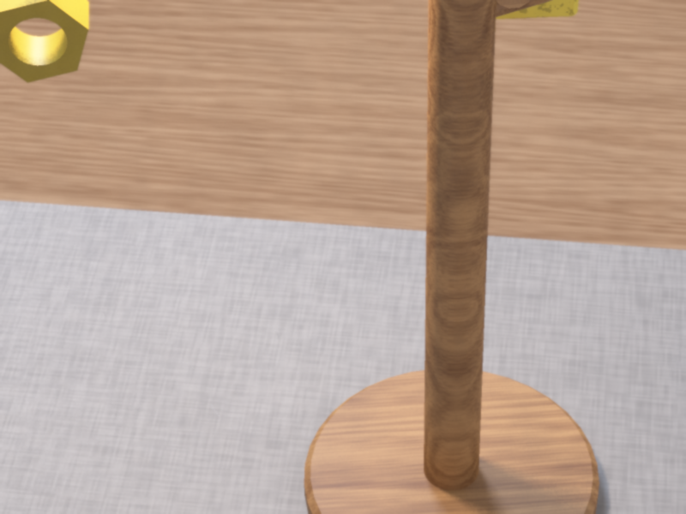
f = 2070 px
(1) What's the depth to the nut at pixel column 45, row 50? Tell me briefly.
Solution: About 737 millimeters.
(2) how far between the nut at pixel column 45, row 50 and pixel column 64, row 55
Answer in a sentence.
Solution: It's about 12 millimeters.
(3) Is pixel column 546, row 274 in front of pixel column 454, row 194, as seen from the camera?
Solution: nope
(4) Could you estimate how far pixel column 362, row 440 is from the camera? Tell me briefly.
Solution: About 932 millimeters.
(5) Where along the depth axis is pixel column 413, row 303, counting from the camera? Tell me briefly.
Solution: Looks like 1016 millimeters.
